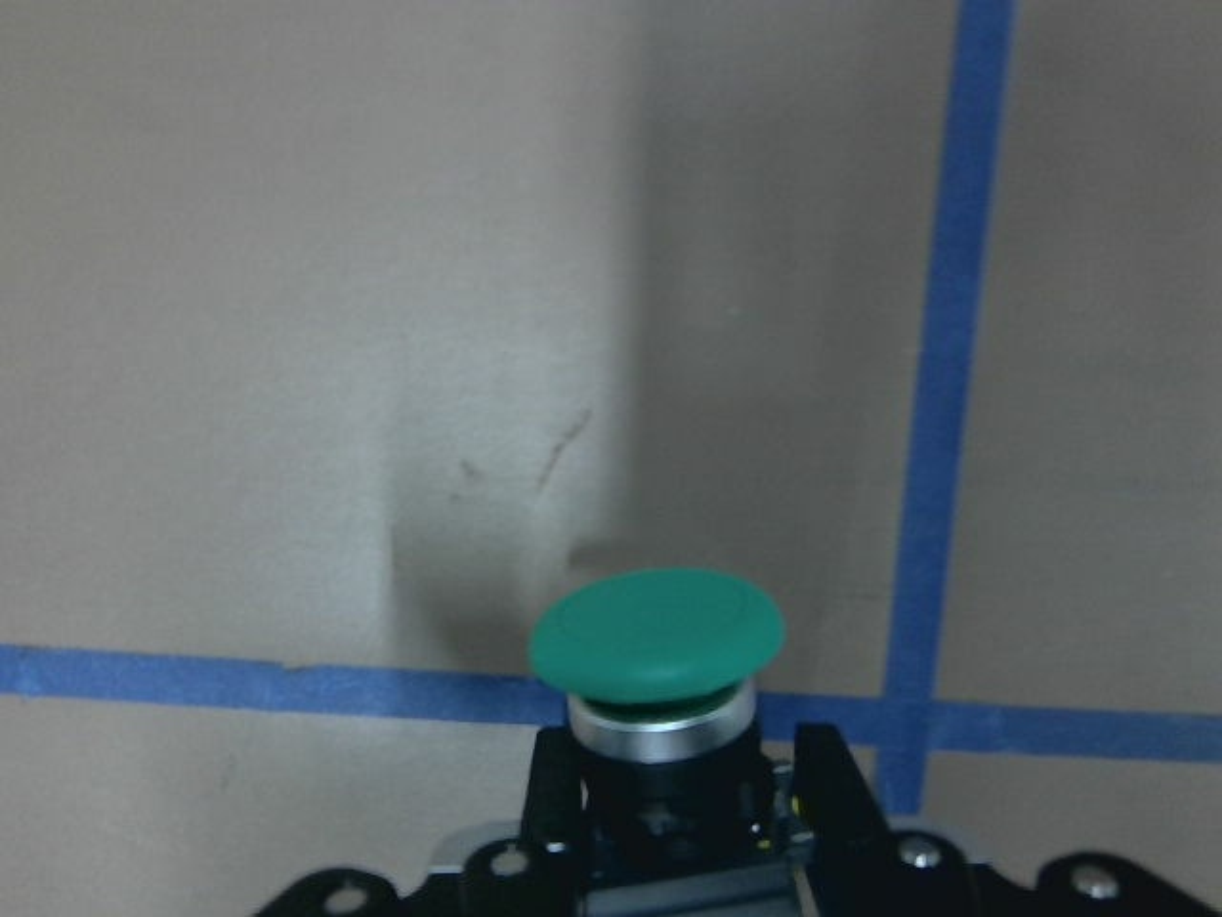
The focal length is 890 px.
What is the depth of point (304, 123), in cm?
15.7
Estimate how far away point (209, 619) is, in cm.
16.9
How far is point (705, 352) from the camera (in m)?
0.163
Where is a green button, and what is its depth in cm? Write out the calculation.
Location: (652, 635)
Edges: (532, 644), (783, 627)
Size in the image = √((783 − 532)² + (644 − 627)²) = 252 px
Real size ≈ 4.3 cm
Distance from the camera = focal length × real size / size in the image = 890 × 4.3 / 252 = 15.2 cm
